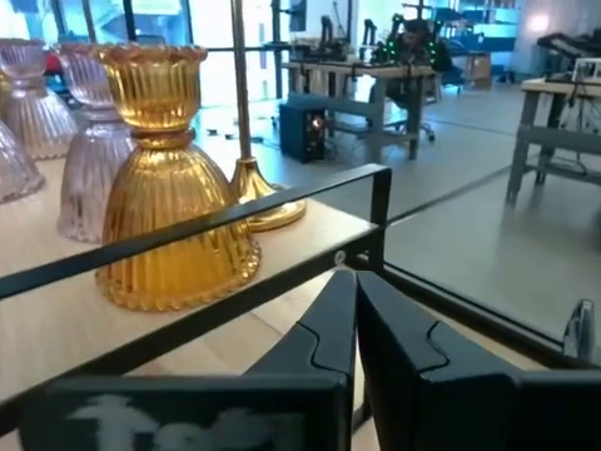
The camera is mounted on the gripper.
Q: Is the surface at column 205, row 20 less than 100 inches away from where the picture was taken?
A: No.
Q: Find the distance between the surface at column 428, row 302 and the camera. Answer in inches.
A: The surface at column 428, row 302 sits about 15.5 inches away.
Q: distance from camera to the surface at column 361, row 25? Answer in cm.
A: The camera is 439.4 centimetres from the surface at column 361, row 25.
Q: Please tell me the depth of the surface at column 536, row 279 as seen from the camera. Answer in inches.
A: The depth is 78.4 inches.
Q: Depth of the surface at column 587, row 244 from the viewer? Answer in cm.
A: Looks like 230.3 centimetres.
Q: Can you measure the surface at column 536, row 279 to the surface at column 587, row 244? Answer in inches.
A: Roughly 24.4 inches in a straight line.
